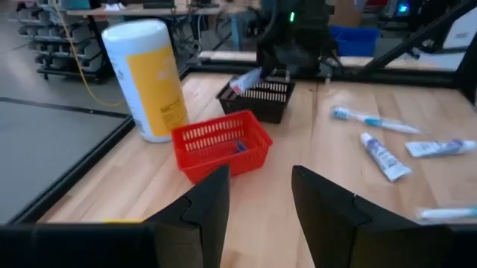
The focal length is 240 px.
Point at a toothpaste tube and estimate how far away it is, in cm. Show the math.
Location: (395, 170)
Opposite edges: (362, 141), (401, 176)
Size in the image = √((401 - 362)² + (176 - 141)²) = 52 px
Physical size ≈ 8.7 cm
Depth = focal length × physical size / size in the image = 240 × 8.7 / 52 = 40.2 cm
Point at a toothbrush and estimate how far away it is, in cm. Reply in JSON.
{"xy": [343, 114], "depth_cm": 51.7}
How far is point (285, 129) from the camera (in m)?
0.505
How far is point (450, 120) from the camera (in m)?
0.492
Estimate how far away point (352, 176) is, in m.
0.394
